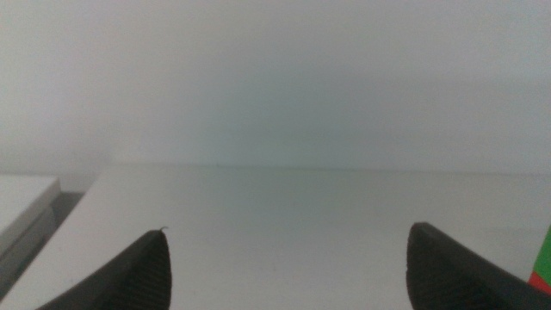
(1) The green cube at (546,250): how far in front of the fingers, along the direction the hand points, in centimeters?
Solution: 18 centimeters
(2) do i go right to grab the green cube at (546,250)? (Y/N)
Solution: Y
